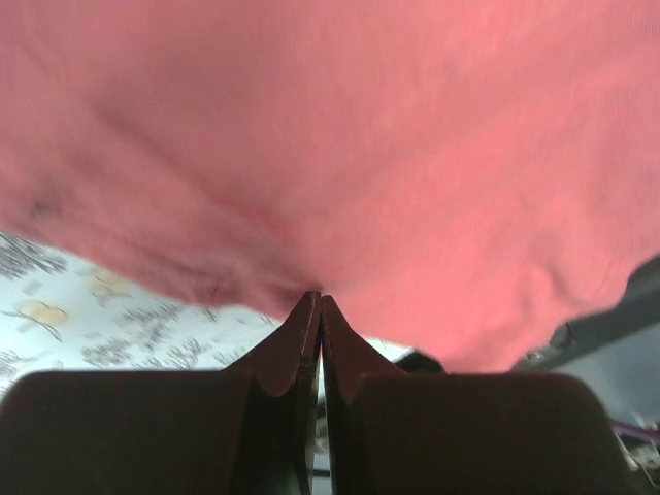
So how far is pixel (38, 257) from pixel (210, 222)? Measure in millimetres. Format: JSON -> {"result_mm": 51}
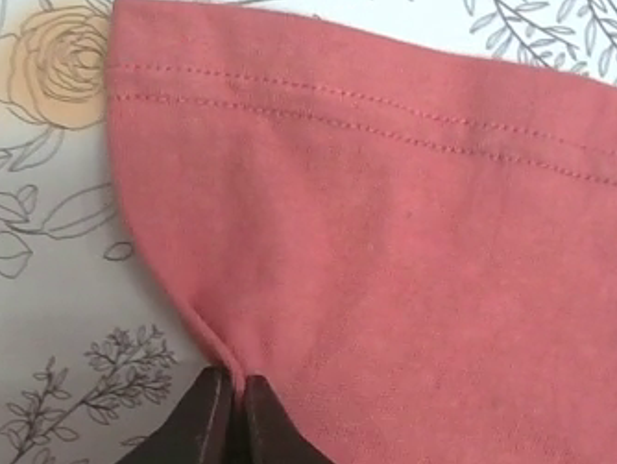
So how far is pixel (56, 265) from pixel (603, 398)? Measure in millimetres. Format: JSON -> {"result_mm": 118}
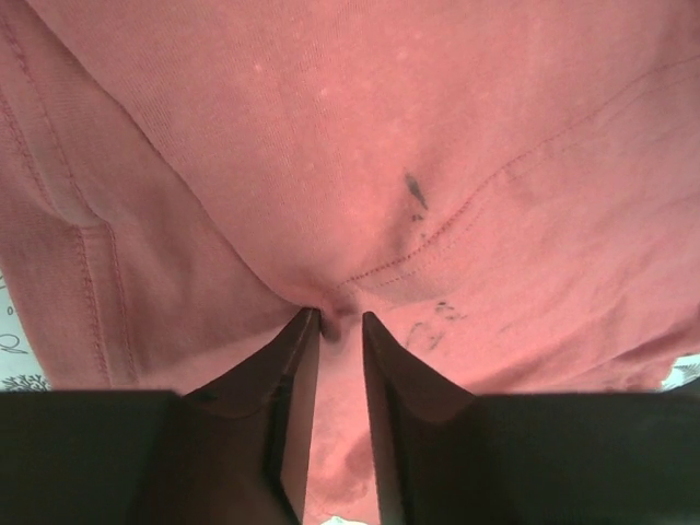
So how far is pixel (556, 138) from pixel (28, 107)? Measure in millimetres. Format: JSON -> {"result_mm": 151}
